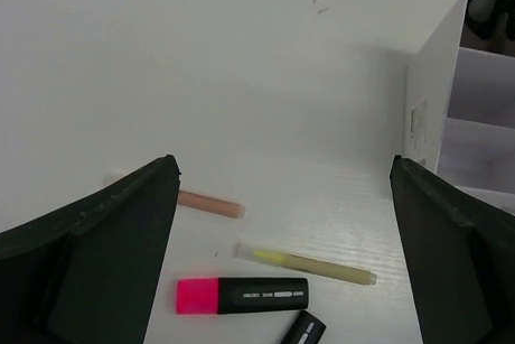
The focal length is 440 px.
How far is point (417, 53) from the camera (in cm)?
46.1
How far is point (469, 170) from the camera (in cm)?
41.8
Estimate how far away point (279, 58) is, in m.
0.435
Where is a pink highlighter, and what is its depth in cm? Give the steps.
Pixel: (203, 295)
Edge pixels: (176, 296), (308, 296)
Span in pixels = 308 − 176 = 132 px
Real span ≈ 10.4 cm
Depth = focal length × real span / span in pixels = 440 × 10.4 / 132 = 34.7 cm
